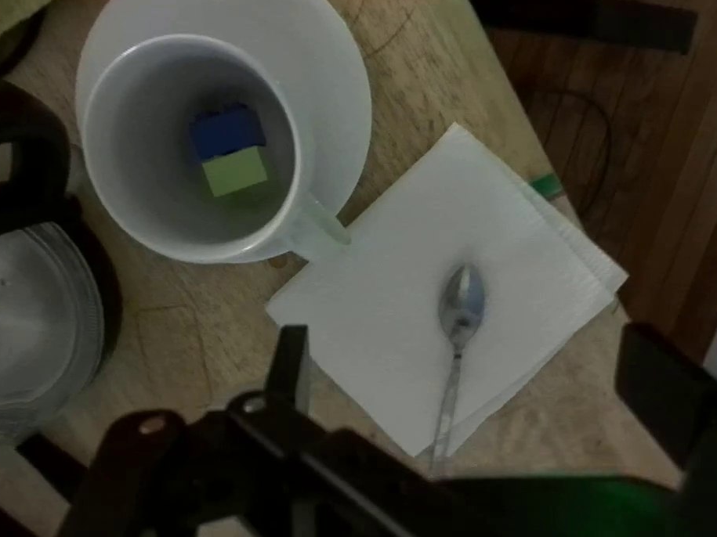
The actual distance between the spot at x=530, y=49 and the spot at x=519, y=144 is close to 925 millimetres.
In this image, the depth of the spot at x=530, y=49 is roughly 1157 millimetres.
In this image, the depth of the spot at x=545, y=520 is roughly 85 millimetres.
